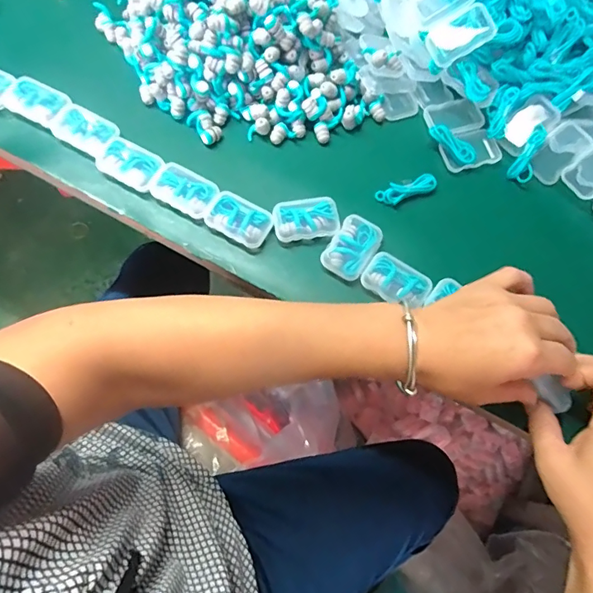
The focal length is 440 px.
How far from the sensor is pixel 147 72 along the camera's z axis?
0.42 metres

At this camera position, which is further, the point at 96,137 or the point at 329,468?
the point at 329,468

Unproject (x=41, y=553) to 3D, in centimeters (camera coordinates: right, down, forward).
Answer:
(-13.6, 13.7, 23.5)

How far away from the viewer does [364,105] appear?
438 millimetres

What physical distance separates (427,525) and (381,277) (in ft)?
1.12

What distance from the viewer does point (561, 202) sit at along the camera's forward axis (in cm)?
42.5

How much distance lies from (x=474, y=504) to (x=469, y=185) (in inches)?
31.65

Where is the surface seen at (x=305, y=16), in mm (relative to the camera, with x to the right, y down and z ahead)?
(8, -246, 393)

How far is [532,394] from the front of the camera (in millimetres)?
320

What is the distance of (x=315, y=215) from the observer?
0.39 metres

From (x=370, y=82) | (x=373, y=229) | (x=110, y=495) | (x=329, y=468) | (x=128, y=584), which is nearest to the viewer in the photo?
(x=128, y=584)

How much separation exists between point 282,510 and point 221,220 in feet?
1.04

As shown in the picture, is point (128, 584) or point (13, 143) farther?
point (13, 143)

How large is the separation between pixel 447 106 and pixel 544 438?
321 mm

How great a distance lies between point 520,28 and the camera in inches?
15.96

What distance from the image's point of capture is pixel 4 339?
0.775 ft

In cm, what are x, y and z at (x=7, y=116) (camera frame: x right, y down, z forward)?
(-27.2, -16.9, 42.1)

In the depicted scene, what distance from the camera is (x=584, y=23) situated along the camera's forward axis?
0.41 m

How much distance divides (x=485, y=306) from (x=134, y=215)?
29.9cm

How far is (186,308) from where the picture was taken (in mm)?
277

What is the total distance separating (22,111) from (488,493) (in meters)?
1.05

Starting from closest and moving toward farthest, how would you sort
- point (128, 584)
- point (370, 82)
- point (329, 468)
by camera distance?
point (128, 584)
point (370, 82)
point (329, 468)
